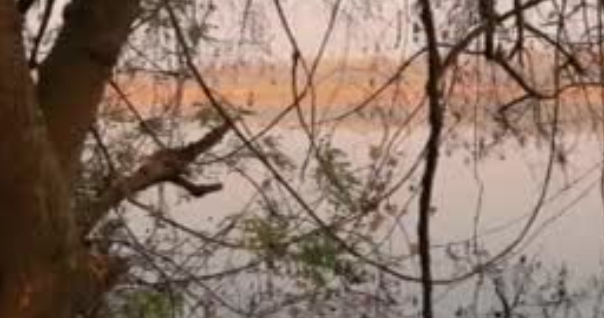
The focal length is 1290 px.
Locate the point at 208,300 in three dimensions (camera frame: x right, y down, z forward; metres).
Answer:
(-0.56, 0.85, 7.84)

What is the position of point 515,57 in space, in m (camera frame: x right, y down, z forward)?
(0.88, -0.42, 5.24)

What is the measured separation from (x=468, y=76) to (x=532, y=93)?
0.87m

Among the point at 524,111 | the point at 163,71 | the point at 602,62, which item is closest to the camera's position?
the point at 602,62

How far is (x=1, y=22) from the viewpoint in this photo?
183 inches

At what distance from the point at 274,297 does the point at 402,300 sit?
1.09 metres

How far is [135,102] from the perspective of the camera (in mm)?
7983

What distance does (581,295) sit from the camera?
942 cm

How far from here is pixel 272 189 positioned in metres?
8.85

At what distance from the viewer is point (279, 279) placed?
9.22 meters

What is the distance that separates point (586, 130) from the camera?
18.1 ft

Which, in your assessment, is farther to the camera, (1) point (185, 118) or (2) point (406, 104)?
(1) point (185, 118)

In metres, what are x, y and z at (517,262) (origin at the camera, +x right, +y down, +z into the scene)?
(1.69, 0.82, 10.07)

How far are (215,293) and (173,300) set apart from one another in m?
0.77

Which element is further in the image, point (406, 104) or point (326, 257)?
point (326, 257)

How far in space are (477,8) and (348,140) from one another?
3815 mm

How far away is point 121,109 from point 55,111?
2884mm

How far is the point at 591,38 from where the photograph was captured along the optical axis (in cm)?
498

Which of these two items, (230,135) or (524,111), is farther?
(230,135)

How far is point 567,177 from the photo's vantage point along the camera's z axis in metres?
5.45

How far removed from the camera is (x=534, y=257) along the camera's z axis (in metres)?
10.4

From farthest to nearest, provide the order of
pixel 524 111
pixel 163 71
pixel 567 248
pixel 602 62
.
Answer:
pixel 567 248 > pixel 163 71 > pixel 524 111 > pixel 602 62

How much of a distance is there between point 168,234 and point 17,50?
4.08 meters
